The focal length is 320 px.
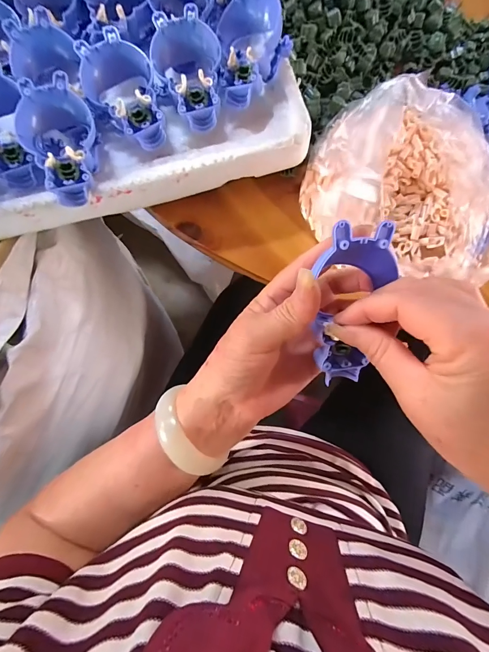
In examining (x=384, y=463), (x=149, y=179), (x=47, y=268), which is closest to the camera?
(x=149, y=179)

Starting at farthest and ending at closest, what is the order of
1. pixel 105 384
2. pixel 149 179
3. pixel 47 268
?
pixel 105 384 → pixel 47 268 → pixel 149 179

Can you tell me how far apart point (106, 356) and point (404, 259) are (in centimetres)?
35.8

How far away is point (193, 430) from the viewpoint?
221 millimetres

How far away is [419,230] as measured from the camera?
12.95 inches

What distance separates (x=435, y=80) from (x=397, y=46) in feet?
0.194

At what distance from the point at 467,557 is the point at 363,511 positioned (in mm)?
322

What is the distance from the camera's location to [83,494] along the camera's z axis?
24.5 centimetres

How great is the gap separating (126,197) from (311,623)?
0.327 m

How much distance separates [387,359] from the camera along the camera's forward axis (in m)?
0.173

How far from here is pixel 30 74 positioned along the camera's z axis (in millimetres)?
288

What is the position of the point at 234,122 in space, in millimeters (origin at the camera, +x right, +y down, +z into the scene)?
(-9, -191, 304)

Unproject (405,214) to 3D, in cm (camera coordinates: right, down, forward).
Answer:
(16.7, -11.6, 33.6)

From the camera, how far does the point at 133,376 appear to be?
48.3cm

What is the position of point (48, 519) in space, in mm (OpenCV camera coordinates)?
(-150, 147, 247)

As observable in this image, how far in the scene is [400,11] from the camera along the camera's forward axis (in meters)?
0.360

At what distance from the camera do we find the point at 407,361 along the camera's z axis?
0.166 metres

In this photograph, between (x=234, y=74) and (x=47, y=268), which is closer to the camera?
(x=234, y=74)

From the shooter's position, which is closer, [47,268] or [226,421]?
[226,421]

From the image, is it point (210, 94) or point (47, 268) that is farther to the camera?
point (47, 268)

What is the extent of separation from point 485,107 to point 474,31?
0.113 metres

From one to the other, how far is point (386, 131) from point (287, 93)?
0.097 metres

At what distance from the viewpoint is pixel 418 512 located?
18.32 inches
